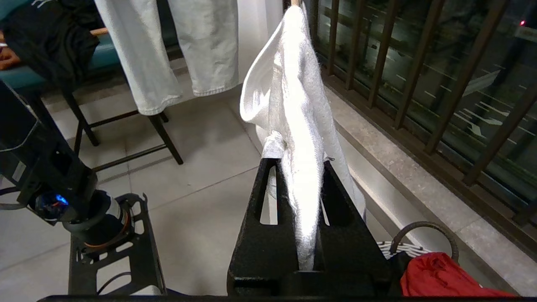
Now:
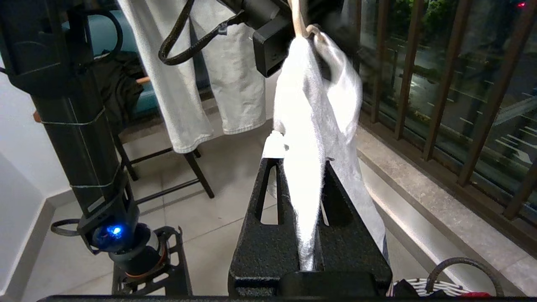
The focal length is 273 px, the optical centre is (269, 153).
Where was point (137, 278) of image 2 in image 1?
[97, 248]
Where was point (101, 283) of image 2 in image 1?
[60, 253]
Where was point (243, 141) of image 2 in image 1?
[214, 105]
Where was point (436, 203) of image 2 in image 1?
[404, 170]
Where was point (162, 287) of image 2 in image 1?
[126, 257]
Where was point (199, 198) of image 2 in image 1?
[166, 164]
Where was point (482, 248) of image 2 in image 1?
[442, 212]
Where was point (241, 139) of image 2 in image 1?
[212, 103]
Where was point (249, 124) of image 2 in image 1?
[221, 85]
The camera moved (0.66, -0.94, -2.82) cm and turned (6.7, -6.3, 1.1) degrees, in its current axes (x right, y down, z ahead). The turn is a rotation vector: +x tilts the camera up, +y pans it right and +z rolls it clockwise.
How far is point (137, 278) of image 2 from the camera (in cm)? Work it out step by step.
In image 1: (97, 248)
Lens distortion: small
Corrected for the turn = (97, 248) rotated by (-6.7, 6.3, -1.1) degrees = (131, 281)
Parallax in x = 131 - 137 = -6 px, too small to triangulate
Estimated depth: about 56.2 cm
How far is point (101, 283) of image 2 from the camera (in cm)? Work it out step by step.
In image 1: (60, 253)
Lens distortion: small
Corrected for the turn = (60, 253) rotated by (-6.7, 6.3, -1.1) degrees = (97, 286)
Parallax in x = 97 - 101 = -4 px, too small to triangulate
Estimated depth: about 114.1 cm
